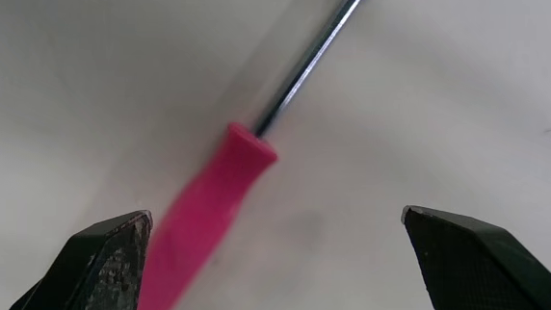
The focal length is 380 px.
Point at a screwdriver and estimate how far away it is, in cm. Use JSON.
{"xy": [192, 227], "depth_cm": 13.3}
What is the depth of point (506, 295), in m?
0.064
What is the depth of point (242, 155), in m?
0.125
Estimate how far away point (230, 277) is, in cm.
14.4
